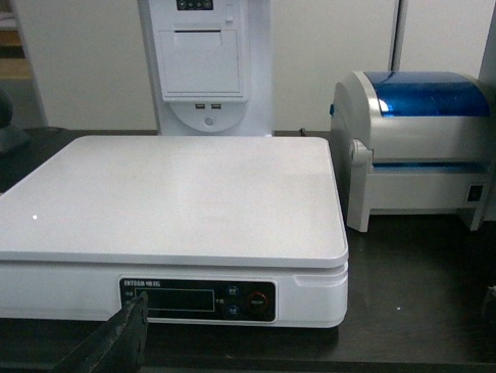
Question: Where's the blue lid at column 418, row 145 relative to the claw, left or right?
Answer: I'm going with right.

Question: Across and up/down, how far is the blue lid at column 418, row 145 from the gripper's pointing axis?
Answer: It's 6 in right and 4 in down in the gripper's frame.

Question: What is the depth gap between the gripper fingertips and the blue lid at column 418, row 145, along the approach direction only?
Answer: 15 in forward.

